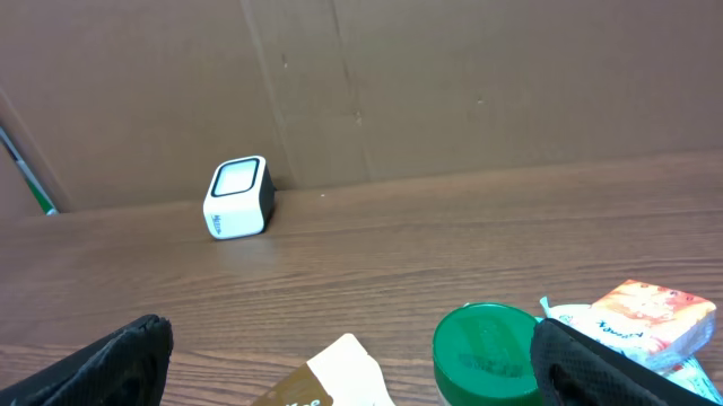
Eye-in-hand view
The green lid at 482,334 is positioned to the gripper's right.
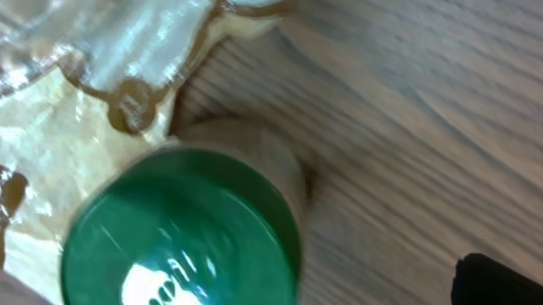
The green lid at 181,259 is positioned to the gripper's left.
